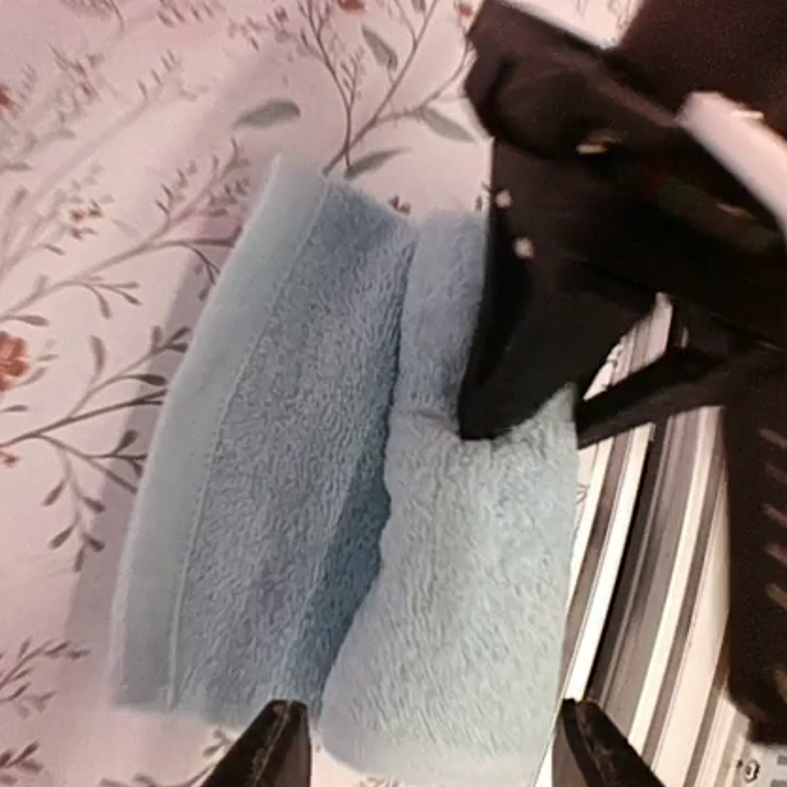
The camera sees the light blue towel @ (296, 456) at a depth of 167 millimeters.
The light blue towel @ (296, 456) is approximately 110 millimeters in width.
